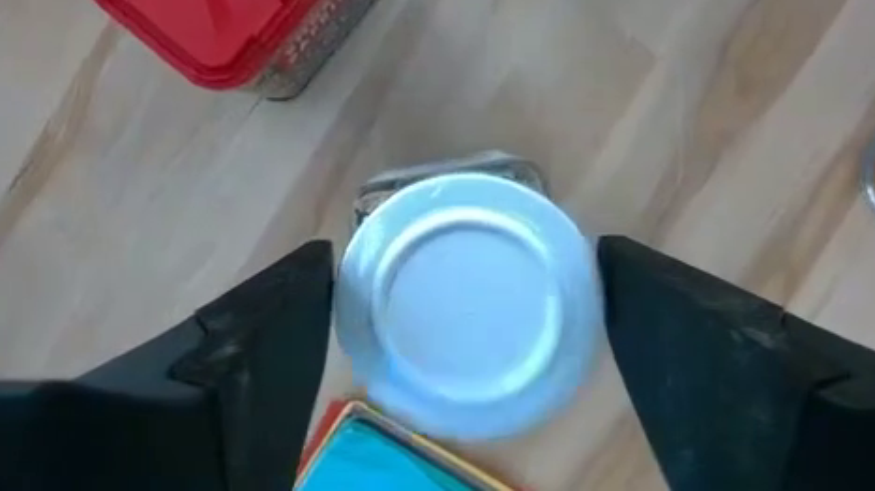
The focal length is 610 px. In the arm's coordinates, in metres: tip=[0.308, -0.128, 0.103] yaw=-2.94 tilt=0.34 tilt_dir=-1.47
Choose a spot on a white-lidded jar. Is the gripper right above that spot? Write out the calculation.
White-lidded jar: pixel (471, 302)
Going straight down, the gripper lands at: (457, 264)
Gap right in the image ≈ 0.000 m
Gap up in the image ≈ -0.003 m
Image right, in the arm's axes = (cos(yaw), sin(yaw)) = (cos(-2.94), sin(-2.94)) = (-0.980, -0.200)
Image up, in the arm's axes = (-sin(yaw), cos(yaw)) = (0.200, -0.980)
Move = gap right × image right + gap up × image up = 0.000 × (-0.980, -0.200) + (-0.003) × (0.200, -0.980) = (-0.001, 0.003) m
New position = tip + move = (0.308, -0.128) + (-0.001, 0.003) = (0.307, -0.125) m
Distance to move = √((-0.001)² + 0.003²) = 0.003 m
Lined up (within 0.02 m)? 0.003 < 0.02, so yes
